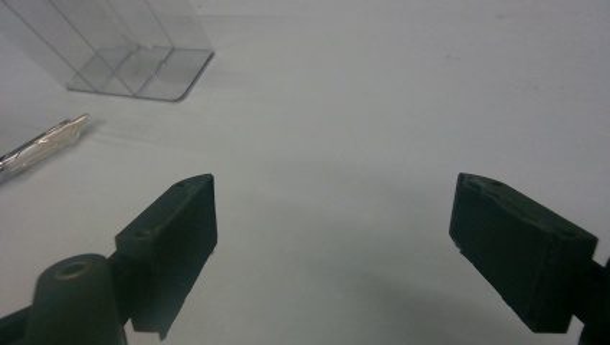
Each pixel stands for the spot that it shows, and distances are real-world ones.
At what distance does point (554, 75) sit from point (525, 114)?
1.35 inches

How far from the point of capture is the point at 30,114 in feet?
0.85

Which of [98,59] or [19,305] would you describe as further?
[98,59]

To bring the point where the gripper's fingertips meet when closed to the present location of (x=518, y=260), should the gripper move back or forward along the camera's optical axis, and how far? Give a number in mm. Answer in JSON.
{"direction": "back", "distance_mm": 42}

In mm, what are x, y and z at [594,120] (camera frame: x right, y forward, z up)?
(144, 155, 26)

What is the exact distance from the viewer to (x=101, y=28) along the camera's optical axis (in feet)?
0.63

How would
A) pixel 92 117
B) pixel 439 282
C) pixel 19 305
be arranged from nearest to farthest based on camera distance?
1. pixel 439 282
2. pixel 19 305
3. pixel 92 117

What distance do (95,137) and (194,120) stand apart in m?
0.08

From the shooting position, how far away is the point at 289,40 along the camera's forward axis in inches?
9.46

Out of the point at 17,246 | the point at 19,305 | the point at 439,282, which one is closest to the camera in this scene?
the point at 439,282

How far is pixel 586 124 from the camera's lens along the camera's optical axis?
0.506ft

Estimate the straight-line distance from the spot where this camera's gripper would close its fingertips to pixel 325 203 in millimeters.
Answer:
48

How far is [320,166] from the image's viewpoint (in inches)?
6.78

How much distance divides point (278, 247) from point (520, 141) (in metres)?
0.13

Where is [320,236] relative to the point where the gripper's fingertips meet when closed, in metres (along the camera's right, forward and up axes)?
(-0.001, 0.038, -0.024)

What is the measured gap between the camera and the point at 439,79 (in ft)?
0.62

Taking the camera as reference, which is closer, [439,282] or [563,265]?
[563,265]

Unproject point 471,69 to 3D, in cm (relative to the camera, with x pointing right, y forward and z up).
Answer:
(10.1, 18.8, 6.2)

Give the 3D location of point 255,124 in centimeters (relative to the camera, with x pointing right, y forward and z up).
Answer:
(-3.1, 19.9, 3.0)

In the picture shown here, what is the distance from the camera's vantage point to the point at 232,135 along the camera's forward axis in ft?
0.65

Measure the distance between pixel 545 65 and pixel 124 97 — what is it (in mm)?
288

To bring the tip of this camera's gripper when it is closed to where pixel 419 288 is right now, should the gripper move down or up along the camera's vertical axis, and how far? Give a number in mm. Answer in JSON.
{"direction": "down", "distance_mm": 42}

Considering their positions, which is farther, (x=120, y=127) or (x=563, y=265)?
(x=120, y=127)

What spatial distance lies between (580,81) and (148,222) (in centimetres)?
21.8

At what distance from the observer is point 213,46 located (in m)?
0.26

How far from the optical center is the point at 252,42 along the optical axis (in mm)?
249

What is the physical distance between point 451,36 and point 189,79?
0.19 metres
